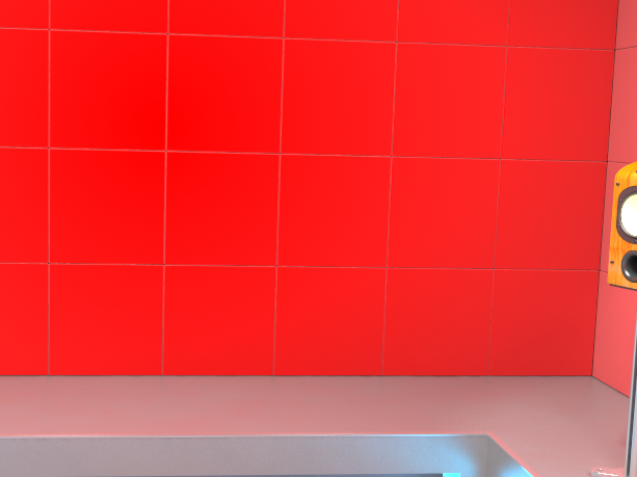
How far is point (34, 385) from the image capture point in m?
3.84

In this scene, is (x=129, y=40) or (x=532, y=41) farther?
(x=532, y=41)

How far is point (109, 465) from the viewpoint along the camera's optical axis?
3.27 metres

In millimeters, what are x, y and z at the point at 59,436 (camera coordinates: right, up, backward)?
(-920, -707, -3226)

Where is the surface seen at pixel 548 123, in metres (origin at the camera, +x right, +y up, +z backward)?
(1.03, 0.52, -4.23)

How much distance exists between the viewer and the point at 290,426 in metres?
3.47

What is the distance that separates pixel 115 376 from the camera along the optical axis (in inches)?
158

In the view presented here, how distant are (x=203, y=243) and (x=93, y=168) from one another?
1.90 ft

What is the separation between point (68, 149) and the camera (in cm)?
388

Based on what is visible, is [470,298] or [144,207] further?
[470,298]

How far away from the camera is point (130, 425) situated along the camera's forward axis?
11.1 ft

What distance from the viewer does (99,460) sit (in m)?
3.26

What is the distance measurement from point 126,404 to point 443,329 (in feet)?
4.91

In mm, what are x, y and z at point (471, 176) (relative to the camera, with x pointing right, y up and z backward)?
(682, 280, -4202)

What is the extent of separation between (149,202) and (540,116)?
1792mm

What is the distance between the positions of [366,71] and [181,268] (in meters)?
1.19

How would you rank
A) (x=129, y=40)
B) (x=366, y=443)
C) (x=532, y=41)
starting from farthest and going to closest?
1. (x=532, y=41)
2. (x=129, y=40)
3. (x=366, y=443)

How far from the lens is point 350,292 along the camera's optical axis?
13.7ft

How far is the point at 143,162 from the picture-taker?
3.95m

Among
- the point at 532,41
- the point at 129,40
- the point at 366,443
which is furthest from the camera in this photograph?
the point at 532,41

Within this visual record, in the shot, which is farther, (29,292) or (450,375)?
(450,375)

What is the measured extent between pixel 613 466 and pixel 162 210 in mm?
2048

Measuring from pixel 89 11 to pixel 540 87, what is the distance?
2013 mm
